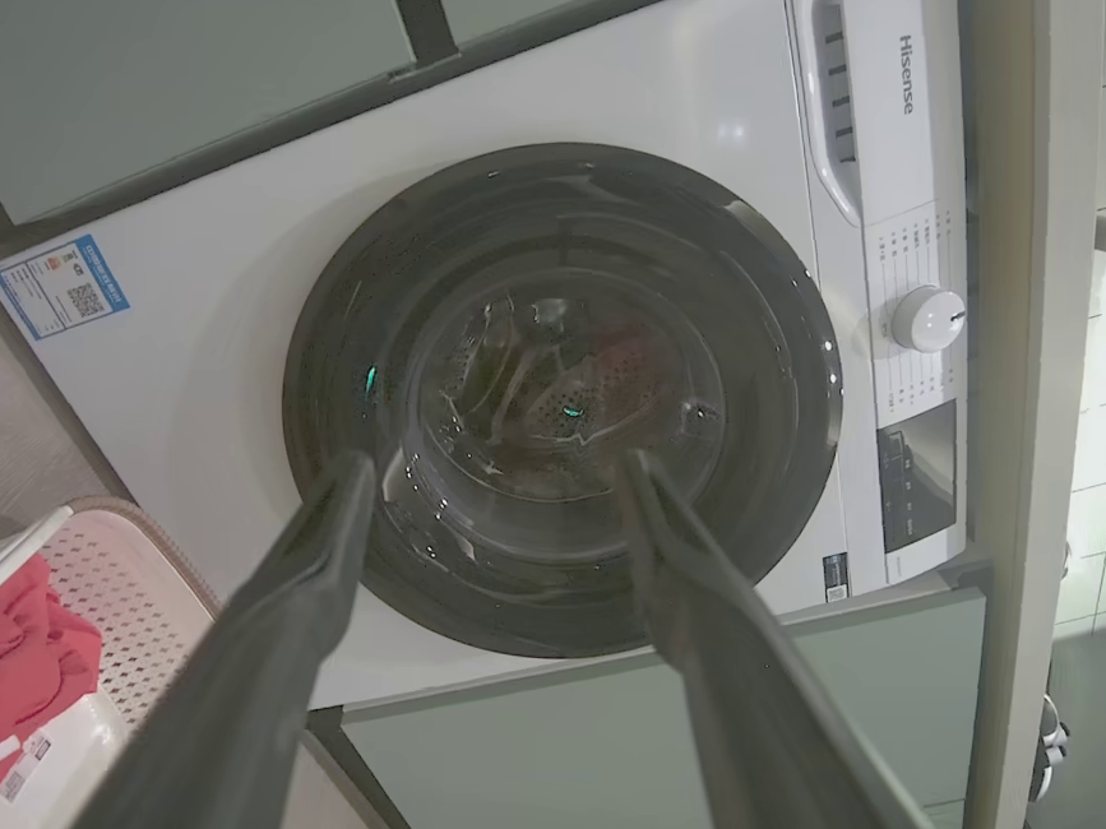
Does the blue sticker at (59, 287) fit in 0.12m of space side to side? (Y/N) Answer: Y
